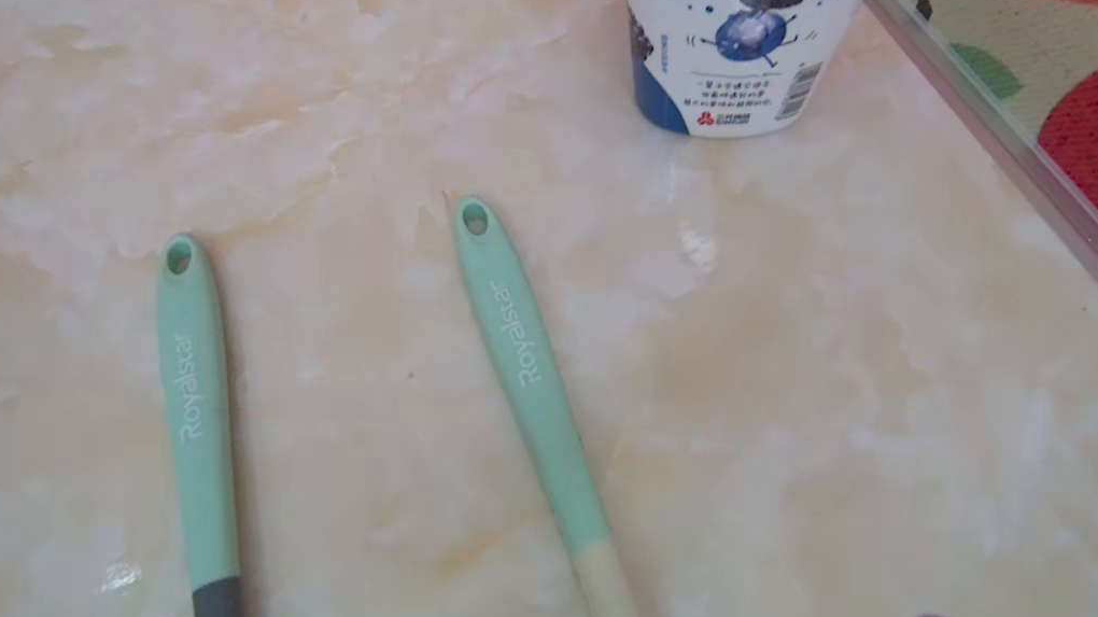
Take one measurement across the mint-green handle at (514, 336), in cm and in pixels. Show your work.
Physical span ≈ 11.4 cm
Opposite edges: (466, 199), (588, 545)
Span in pixels = √((588 − 466)² + (545 − 199)²) = 367 px
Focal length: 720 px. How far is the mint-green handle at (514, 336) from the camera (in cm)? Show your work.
Distance = focal length × physical span / span in pixels = 720 × 11.4 / 367 = 22.4 cm
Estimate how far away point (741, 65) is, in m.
0.236
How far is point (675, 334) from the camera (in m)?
0.231
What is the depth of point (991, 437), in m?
0.211
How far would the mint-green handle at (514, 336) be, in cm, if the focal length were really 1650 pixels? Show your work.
Distance = focal length × physical span / span in pixels = 1650 × 11.4 / 367 = 51.3 cm
